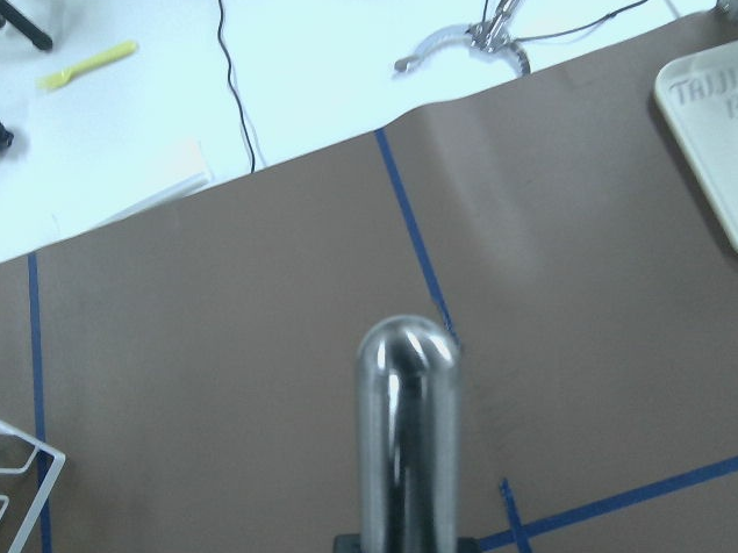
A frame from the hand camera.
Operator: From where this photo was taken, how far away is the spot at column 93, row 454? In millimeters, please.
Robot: 508
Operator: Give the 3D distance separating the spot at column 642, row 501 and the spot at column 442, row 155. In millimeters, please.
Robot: 358
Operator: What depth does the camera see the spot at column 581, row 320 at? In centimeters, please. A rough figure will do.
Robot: 48
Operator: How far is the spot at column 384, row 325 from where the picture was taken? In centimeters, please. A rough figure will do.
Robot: 12
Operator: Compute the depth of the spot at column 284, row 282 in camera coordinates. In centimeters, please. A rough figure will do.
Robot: 54
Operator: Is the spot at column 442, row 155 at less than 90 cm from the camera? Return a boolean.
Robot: True
